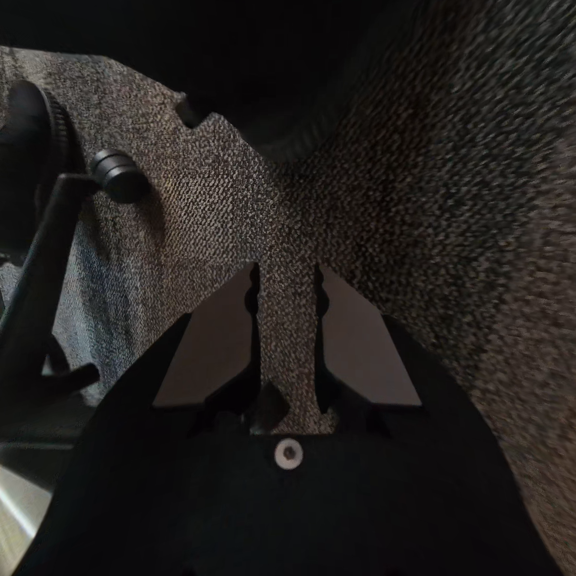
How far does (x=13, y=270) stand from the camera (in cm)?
62.4

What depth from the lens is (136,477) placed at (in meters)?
0.05

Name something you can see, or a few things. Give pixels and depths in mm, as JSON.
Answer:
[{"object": "carpet", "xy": [218, 202], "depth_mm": 328}]

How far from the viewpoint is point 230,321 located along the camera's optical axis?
9.0 cm

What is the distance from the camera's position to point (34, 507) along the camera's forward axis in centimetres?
115.0

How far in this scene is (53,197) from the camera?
1.014 ft

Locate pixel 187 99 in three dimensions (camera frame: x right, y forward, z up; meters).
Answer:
(-0.075, 0.181, 0.141)

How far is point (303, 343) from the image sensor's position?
31.9 centimetres

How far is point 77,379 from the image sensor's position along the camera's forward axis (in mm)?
316

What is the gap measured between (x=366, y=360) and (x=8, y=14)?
0.729 feet

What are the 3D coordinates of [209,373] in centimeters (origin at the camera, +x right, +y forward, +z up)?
(-2.3, 7.1, -2.5)

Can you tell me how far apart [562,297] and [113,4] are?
14.02 inches

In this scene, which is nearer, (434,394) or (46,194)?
(434,394)

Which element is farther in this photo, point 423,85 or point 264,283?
point 264,283

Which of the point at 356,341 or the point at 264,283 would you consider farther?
the point at 264,283

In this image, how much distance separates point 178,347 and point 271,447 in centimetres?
4.5

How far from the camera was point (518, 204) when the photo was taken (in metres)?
0.20

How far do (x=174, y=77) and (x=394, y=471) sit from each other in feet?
0.75
